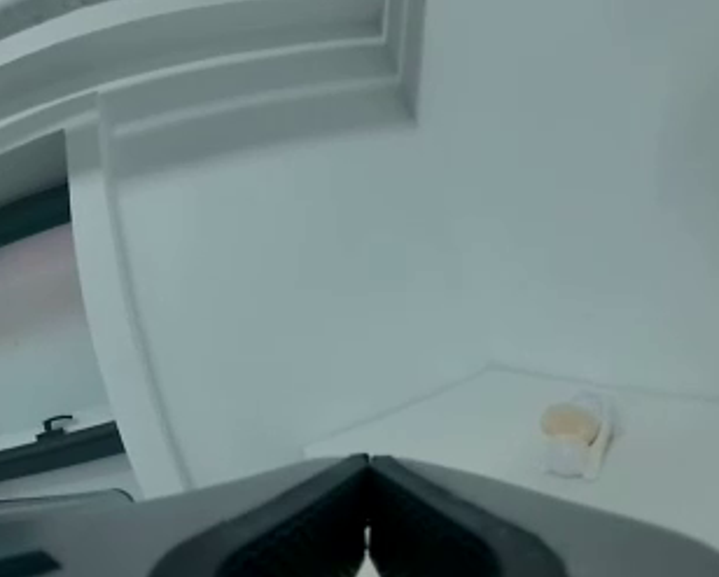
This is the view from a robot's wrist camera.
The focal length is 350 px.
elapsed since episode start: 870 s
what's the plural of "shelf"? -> shelves
Which one is closer to the lens, the point at column 570, row 430 or the spot at pixel column 498, row 45, in this image? -> the point at column 570, row 430
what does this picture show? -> A tilted wrist-camera view of a pale room with a window on the left, dark gripper fingers at the bottom, and a small beige and white item on a white surface.
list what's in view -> gripper fingers, pale wall, window, white surface, small beige and white object
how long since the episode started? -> It has been 870 s since the episode started.
